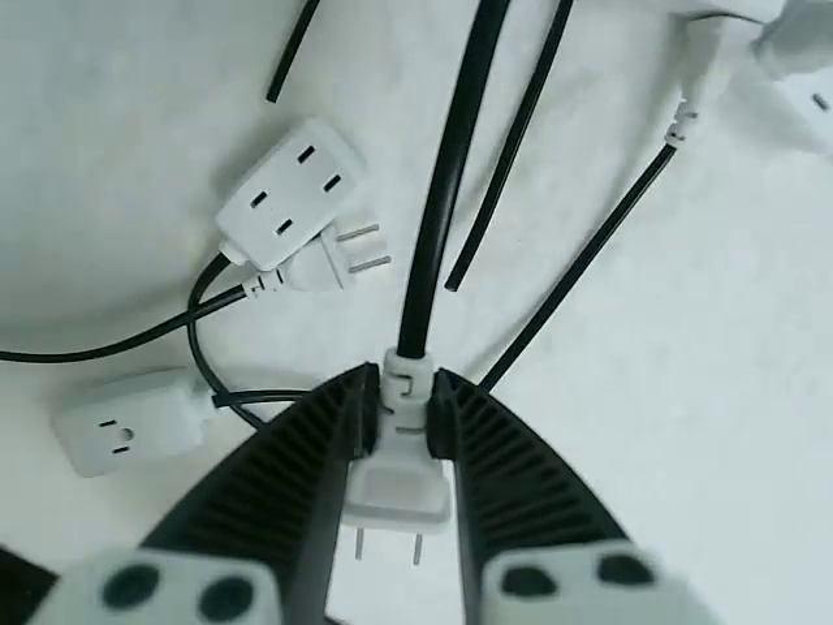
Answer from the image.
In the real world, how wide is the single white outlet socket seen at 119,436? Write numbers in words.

three centimetres

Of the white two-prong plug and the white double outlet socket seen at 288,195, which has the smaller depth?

the white two-prong plug

